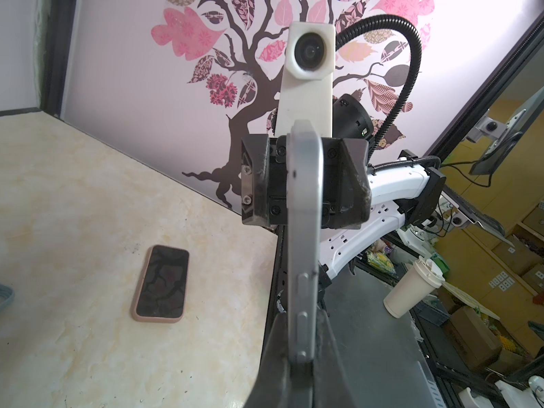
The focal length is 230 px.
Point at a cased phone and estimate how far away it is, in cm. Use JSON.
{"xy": [162, 281], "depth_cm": 41.5}
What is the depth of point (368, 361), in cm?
53.8
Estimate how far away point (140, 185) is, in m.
0.583
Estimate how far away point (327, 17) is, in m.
0.575
